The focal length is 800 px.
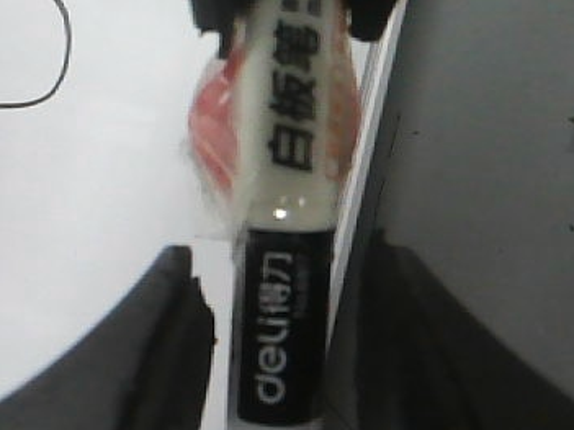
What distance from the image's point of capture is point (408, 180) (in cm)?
114.9

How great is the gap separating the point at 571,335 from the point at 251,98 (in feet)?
3.28

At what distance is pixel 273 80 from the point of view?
11.3 centimetres

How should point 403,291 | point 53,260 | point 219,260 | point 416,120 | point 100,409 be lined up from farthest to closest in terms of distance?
point 416,120
point 219,260
point 53,260
point 403,291
point 100,409

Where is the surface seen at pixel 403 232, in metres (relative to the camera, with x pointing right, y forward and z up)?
(0.163, 1.134, -0.025)

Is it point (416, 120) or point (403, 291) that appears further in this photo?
point (416, 120)

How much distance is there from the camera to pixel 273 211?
117 mm

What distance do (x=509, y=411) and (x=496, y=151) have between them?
1073 millimetres

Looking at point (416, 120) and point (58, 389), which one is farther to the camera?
point (416, 120)

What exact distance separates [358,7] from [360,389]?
0.05m

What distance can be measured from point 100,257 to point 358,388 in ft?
0.84

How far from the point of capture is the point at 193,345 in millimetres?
102

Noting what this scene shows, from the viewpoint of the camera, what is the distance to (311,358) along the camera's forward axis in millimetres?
122

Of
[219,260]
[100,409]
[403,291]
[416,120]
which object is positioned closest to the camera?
[100,409]

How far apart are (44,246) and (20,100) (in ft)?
0.20

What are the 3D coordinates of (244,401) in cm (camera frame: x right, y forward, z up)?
(-0.6, 12.2, -2.7)

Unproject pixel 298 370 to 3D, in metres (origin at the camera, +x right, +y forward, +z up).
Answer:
(0.002, 0.121, -0.022)

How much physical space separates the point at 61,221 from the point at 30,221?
0.01 m

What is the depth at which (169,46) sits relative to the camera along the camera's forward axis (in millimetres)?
365

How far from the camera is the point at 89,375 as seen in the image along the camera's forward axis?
0.271ft

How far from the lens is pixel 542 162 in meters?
1.08

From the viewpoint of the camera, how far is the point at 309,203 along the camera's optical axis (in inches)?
4.62
